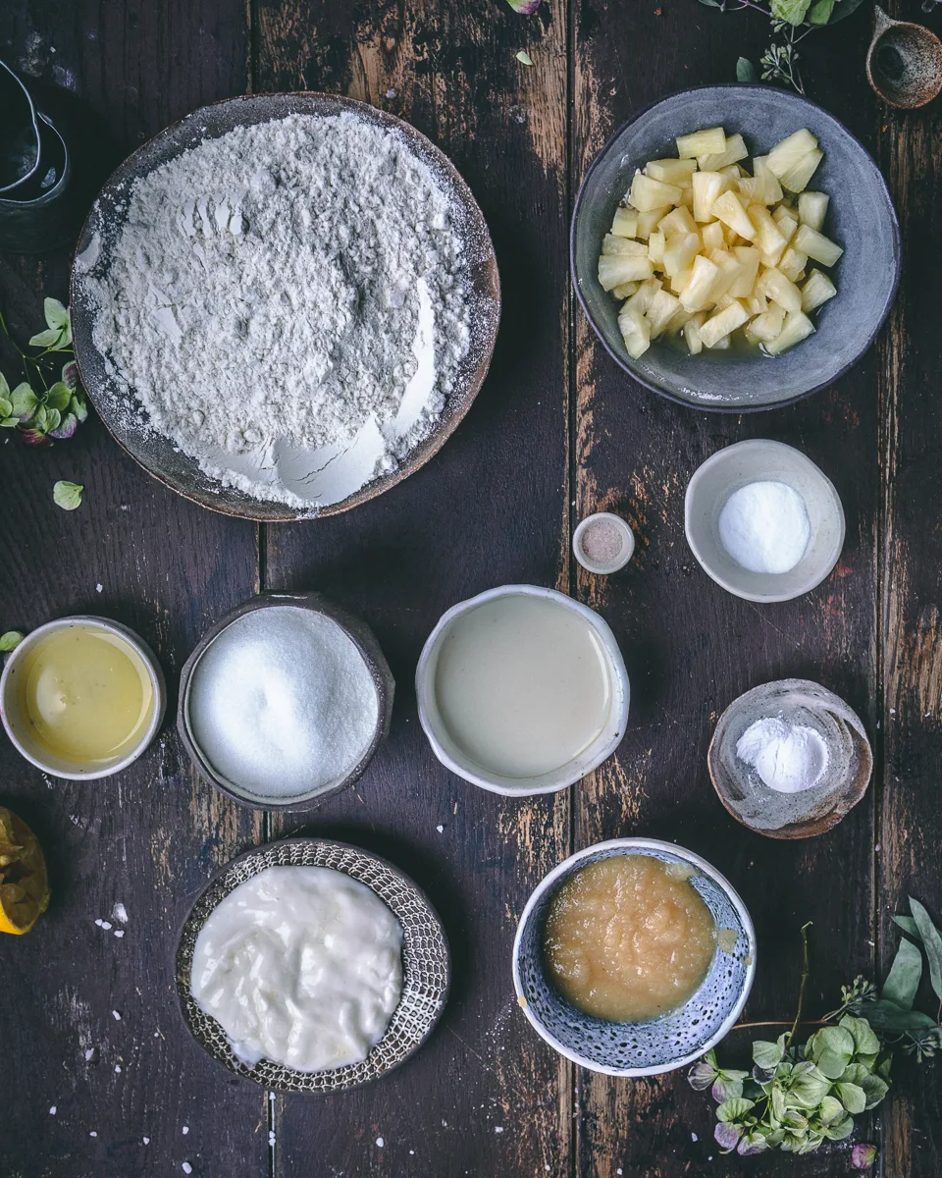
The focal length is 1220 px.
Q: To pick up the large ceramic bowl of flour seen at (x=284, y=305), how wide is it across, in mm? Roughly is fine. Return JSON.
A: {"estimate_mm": 225}
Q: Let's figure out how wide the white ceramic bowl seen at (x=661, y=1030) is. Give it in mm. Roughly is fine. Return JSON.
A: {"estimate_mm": 130}
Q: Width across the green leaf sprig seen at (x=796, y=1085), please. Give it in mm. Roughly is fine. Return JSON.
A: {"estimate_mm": 102}
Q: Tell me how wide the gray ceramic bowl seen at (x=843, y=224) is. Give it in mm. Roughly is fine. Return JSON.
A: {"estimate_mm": 173}
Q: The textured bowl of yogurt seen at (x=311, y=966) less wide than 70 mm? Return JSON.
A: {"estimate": false}
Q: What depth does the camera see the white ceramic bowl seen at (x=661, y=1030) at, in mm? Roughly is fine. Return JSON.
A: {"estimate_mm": 667}
